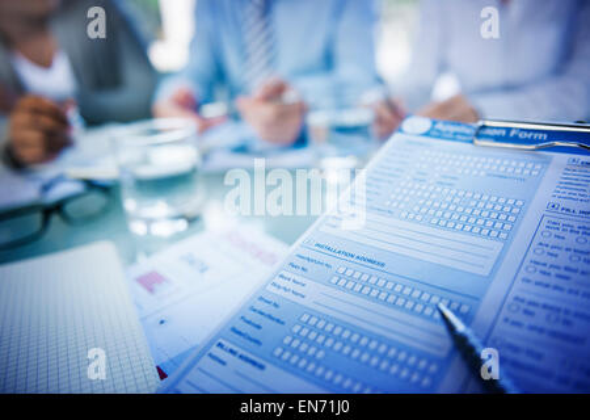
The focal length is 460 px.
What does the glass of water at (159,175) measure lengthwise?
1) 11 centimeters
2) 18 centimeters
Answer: 1
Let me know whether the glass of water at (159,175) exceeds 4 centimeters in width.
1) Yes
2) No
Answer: 1
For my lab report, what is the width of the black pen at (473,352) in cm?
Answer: 1 centimeter.
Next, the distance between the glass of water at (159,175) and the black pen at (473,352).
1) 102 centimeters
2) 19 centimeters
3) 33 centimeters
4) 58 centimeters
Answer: 3
